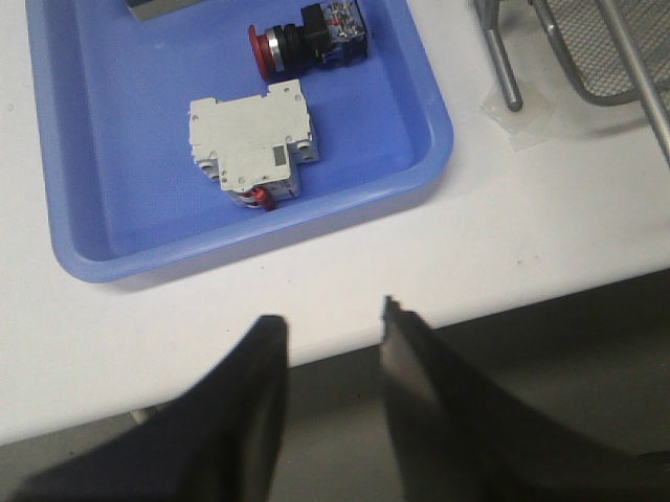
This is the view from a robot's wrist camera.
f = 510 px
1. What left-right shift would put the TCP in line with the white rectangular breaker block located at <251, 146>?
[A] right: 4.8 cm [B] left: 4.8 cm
[B]
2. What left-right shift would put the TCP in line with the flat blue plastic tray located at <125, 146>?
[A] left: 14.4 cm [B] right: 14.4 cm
[A]
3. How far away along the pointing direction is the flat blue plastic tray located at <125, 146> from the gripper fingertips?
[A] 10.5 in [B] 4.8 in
[A]
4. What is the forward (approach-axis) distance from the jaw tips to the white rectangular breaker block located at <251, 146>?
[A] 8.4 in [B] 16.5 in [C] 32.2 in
[A]
